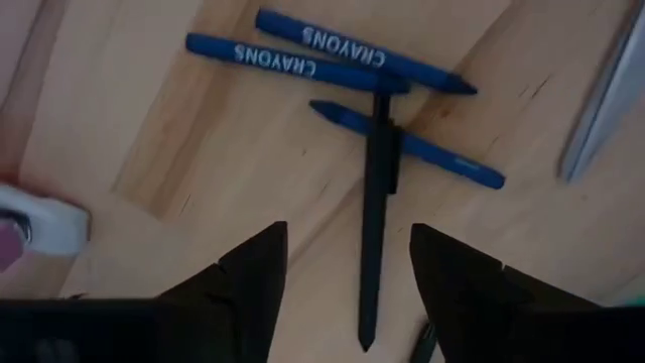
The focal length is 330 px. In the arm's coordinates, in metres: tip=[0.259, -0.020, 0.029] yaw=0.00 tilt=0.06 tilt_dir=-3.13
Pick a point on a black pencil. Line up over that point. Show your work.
Black pencil: pixel (375, 213)
Where the gripper would land: (352, 191)
Gap right in the image ~ 0.010 m
Gap up in the image ~ -0.009 m
Image right, in the arm's axes = (cos(yaw), sin(yaw)) = (cos(0.00), sin(0.00)) = (1.000, 0.000)
Image up, in the arm's axes = (-sin(yaw), cos(yaw)) = (0.000, 1.000)
Move = gap right * image right + gap up * image up = 0.010 * (1.000, 0.000) + (-0.009) * (0.000, 1.000) = (0.010, -0.009) m
New position = tip + move = (0.259, -0.020) + (0.010, -0.009) = (0.269, -0.029) m
Length of the move = sqrt(0.010**2 + (-0.009)**2) = 0.013 m
Lined up before moving (within 0.02 m)? 0.013 < 0.02, so yes
